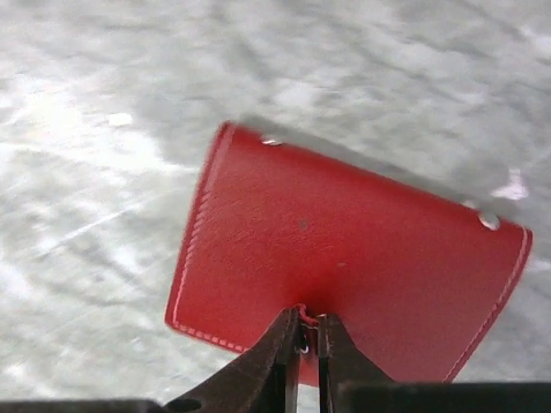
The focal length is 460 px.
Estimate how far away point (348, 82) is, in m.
0.140
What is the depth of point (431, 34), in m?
0.134
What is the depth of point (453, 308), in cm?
16.4
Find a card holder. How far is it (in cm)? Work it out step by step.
Location: (292, 226)
Edges: (188, 220), (488, 328)
Size in pixels = √((488 − 188)² + (328 − 220)²) = 319 px
Real size ≈ 11.4 cm
Depth = focal length × real size / size in pixels = 460 × 11.4 / 319 = 16.4 cm
